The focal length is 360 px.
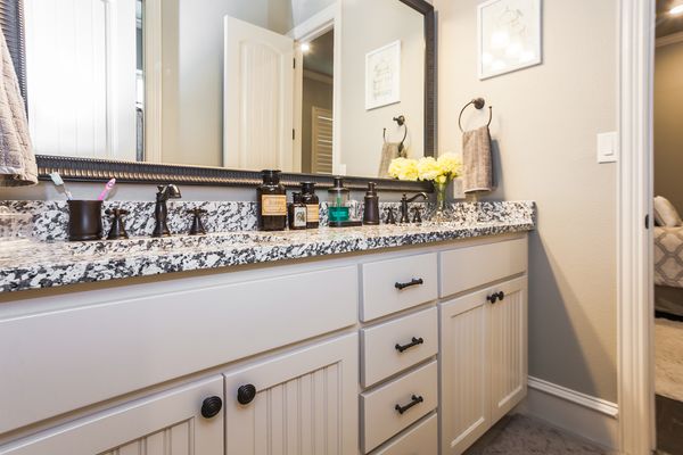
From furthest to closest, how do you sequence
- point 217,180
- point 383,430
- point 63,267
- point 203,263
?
1. point 217,180
2. point 383,430
3. point 203,263
4. point 63,267

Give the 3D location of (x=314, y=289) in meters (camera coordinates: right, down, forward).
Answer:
(-0.06, 0.14, 0.79)

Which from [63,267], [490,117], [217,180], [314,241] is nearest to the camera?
[63,267]

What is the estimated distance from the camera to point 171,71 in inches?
42.9

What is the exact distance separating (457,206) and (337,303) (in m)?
1.21

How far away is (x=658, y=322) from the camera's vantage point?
2.67 meters

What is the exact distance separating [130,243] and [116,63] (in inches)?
19.8

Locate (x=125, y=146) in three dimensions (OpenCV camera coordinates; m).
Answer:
(-0.60, -0.23, 1.01)

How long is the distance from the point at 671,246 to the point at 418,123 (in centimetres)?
228

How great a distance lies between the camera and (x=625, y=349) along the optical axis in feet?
4.48

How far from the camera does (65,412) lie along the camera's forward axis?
1.68 feet

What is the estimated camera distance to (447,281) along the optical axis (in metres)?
1.14

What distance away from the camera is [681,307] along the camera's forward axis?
2660 mm

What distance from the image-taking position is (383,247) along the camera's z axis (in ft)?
3.06

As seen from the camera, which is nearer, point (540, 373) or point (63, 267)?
point (63, 267)

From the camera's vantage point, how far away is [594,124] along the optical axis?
140cm

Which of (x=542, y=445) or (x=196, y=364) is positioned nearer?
(x=196, y=364)

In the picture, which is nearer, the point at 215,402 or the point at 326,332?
the point at 215,402

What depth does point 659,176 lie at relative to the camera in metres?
4.36

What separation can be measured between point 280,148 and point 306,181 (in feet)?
0.52

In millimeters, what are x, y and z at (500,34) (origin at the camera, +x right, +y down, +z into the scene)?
(723, -878, 1649)

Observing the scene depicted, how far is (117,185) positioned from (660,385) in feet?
8.06

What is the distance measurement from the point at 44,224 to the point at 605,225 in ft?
5.92
